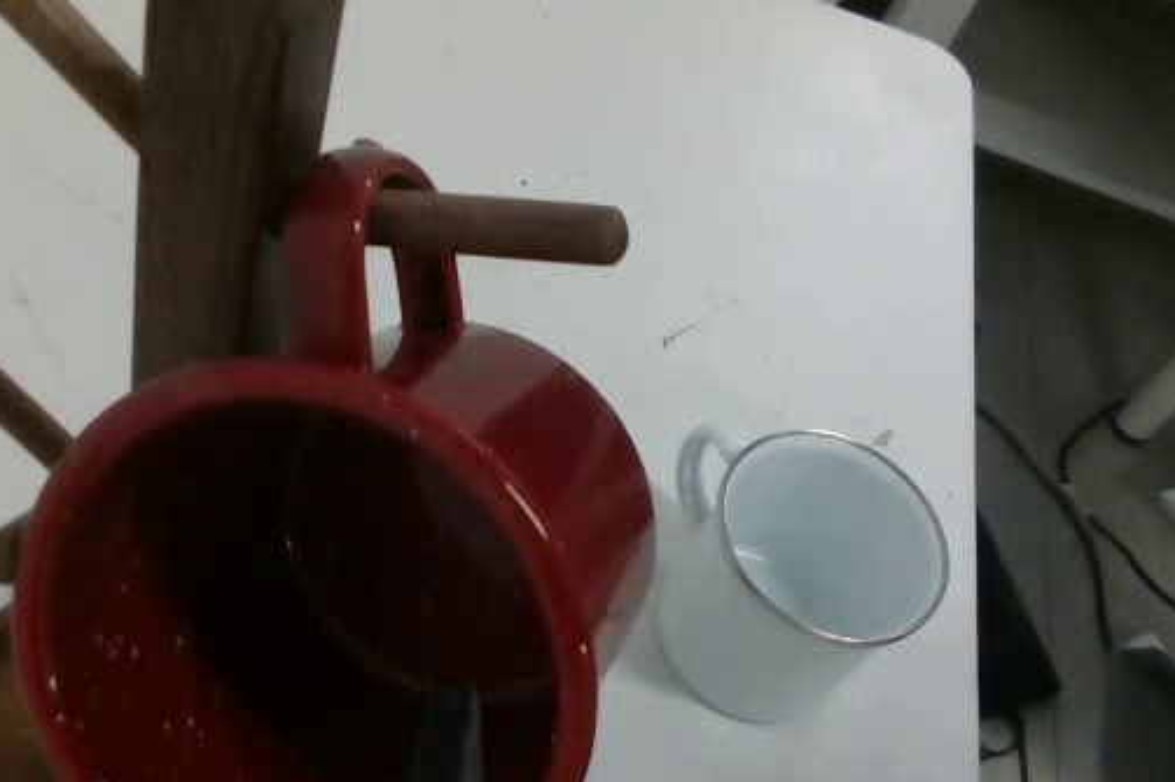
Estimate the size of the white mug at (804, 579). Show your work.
True size ≈ 9.7 cm
Opposite edges: (788, 707), (824, 431)
Size in pixels = √((824 − 788)² + (707 − 431)²) = 278 px
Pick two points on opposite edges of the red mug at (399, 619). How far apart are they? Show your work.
True size ≈ 9.1 cm
Opposite edges: (137, 390), (582, 779)
Size in pixels = √((582 − 137)² + (779 − 390)²) = 591 px
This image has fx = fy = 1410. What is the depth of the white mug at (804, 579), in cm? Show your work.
Depth = focal length × true size / size in pixels = 1410 × 9.7 / 278 = 49.2 cm
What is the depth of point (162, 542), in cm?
25.9
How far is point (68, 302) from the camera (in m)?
0.519
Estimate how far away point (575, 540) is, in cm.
22.3
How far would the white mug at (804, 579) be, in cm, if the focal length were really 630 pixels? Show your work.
Depth = focal length × true size / size in pixels = 630 × 9.7 / 278 = 22.0 cm
